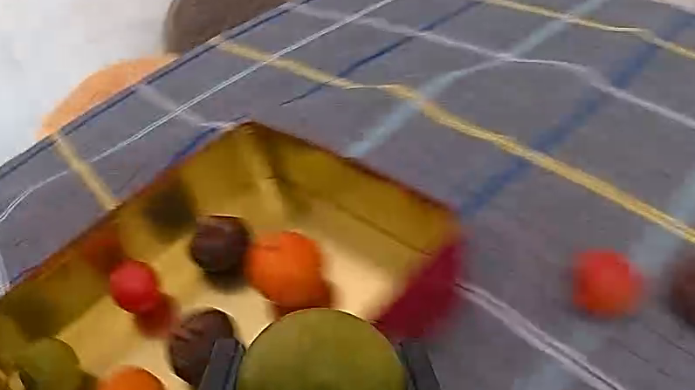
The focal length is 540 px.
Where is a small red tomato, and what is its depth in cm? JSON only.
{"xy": [134, 288], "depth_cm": 29.2}
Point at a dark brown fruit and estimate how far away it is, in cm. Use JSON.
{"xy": [197, 331], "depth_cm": 25.2}
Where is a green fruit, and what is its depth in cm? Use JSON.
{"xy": [323, 386], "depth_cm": 9.9}
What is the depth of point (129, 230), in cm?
32.1
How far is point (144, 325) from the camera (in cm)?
30.4
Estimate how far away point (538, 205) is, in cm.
29.6
